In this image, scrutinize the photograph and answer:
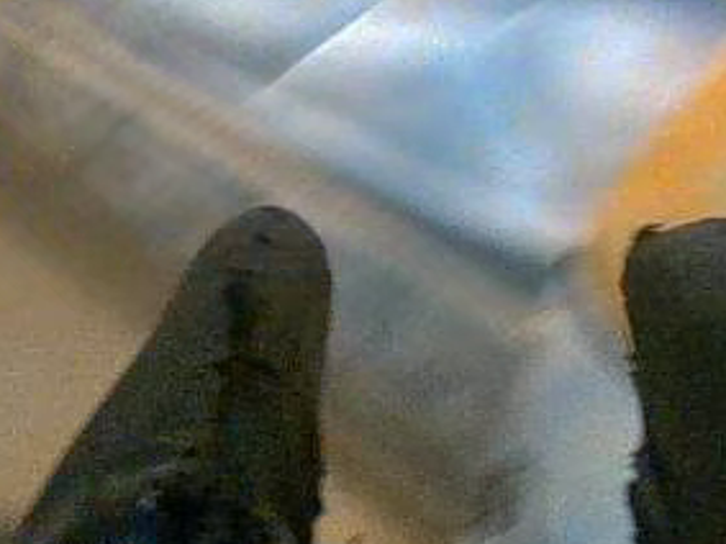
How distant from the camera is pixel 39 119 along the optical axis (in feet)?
1.55

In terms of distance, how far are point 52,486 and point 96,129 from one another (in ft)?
1.22

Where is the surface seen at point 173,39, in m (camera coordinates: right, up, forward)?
(-0.059, 0.072, 0.319)

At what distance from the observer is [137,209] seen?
0.46 meters

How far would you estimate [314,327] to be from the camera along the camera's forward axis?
0.09 metres

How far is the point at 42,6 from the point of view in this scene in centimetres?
37.1

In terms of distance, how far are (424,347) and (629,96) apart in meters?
0.13

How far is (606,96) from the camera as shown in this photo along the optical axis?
224 mm

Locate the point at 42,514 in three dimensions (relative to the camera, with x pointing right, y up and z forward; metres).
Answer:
(-0.020, -0.015, 0.066)

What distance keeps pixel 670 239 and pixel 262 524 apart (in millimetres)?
48

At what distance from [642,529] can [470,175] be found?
165mm

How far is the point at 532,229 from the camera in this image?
0.25 meters

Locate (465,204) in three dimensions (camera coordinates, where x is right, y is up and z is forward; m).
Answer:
(0.026, 0.017, 0.260)

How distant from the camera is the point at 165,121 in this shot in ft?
1.18

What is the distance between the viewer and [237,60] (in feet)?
0.99

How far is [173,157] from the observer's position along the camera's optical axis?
1.244 feet
